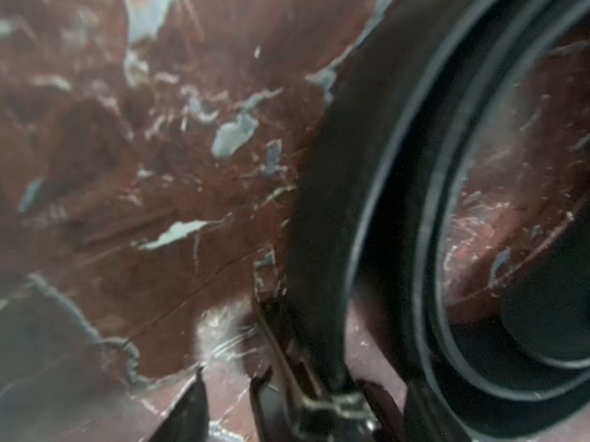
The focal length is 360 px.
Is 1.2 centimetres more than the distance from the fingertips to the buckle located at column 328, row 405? no
